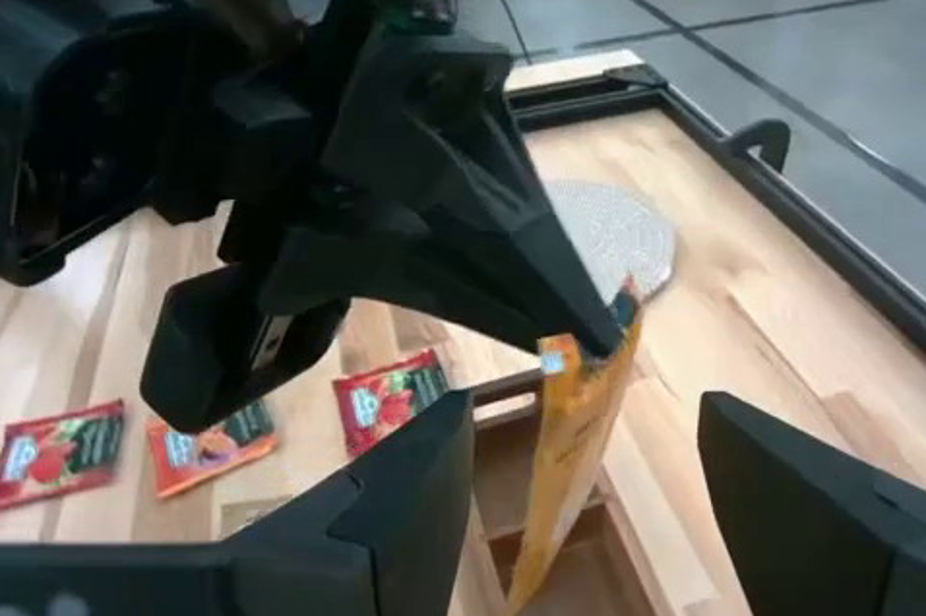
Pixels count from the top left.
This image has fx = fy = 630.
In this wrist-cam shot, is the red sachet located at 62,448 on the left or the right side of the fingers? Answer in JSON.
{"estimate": "left"}

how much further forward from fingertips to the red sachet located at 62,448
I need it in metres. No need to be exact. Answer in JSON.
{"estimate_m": 0.25}

